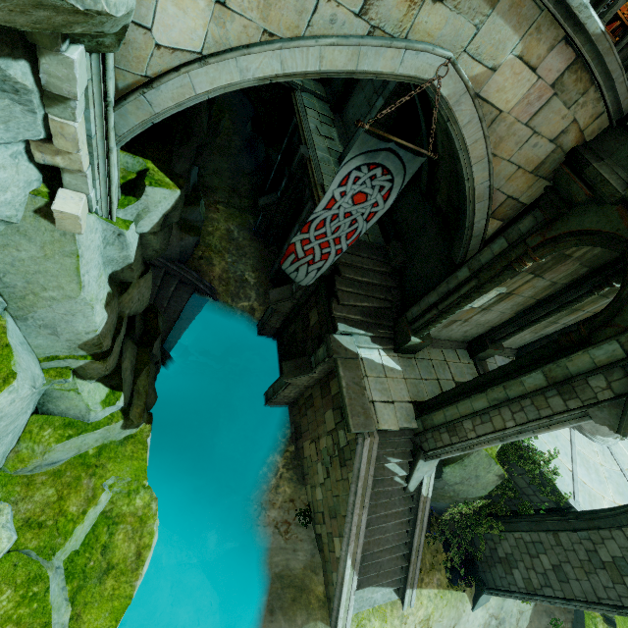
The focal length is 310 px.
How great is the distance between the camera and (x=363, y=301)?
1096 cm

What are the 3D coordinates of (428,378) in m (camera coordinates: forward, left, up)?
(11.26, -4.10, -2.30)

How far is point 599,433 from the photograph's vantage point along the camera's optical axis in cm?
1388

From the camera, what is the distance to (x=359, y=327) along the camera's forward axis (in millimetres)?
10664

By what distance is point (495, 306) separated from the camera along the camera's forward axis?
10.7 meters

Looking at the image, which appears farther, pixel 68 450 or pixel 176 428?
pixel 176 428

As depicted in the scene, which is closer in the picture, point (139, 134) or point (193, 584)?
point (139, 134)

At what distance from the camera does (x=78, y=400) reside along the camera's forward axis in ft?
23.2

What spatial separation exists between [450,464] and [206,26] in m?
13.0

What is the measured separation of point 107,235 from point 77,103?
2.68 metres

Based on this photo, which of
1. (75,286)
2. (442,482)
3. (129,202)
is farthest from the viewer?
(442,482)

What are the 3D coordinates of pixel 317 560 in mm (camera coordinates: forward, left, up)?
(10078, -110, -7921)

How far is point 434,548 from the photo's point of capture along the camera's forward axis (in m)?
11.7

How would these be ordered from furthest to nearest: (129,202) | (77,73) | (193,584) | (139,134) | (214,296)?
(214,296)
(193,584)
(139,134)
(129,202)
(77,73)

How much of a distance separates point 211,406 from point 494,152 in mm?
12468

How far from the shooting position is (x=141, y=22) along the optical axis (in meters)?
4.16

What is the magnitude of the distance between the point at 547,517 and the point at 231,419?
11.4 metres

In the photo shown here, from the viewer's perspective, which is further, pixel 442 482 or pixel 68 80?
pixel 442 482

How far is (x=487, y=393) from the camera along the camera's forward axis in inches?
316

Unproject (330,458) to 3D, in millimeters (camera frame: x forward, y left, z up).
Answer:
(10250, -529, -4725)

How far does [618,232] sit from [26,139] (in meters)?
10.1

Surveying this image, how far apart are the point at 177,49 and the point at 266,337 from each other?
39.0 feet

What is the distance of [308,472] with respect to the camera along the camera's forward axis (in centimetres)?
1145
